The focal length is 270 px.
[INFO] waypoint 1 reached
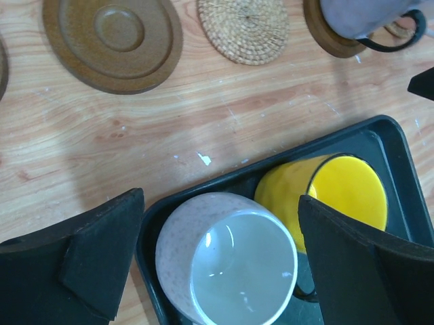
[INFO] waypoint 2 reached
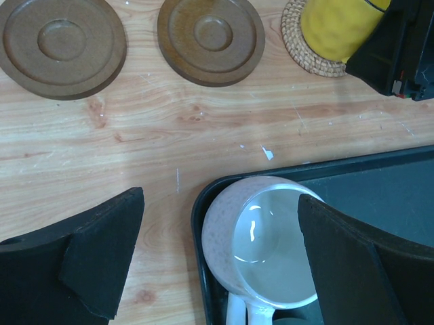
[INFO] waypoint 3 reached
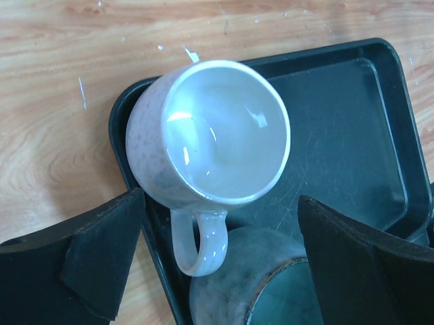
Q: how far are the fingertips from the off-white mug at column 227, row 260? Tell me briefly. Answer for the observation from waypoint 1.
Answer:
Around 4.4 inches, I'd say.
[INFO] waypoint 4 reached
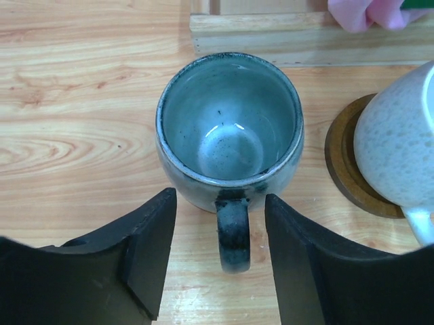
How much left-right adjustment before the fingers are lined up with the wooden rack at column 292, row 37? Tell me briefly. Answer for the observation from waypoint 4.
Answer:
Best guess: 2.2 inches to the right.
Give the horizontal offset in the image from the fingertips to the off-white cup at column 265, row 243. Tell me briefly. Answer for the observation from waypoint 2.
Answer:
Around 1.6 inches to the right.
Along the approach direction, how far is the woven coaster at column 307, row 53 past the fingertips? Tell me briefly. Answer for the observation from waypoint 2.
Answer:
7.8 inches ahead.
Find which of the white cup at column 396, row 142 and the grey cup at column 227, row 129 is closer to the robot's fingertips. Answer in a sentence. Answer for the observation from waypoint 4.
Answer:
The grey cup sits closer.
